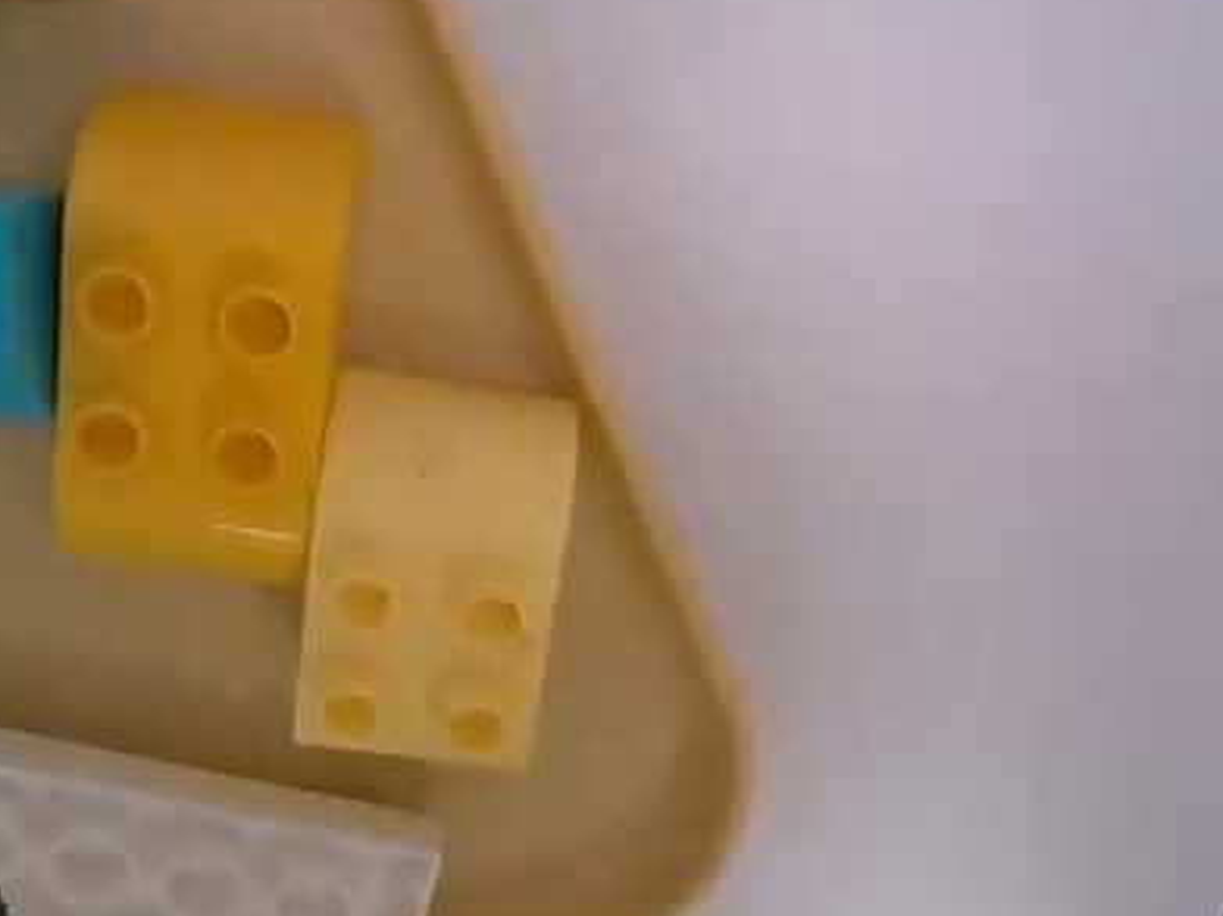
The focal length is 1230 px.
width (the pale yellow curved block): 0.031 m
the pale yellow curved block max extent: 0.050 m
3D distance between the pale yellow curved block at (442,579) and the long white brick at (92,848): 0.069 m
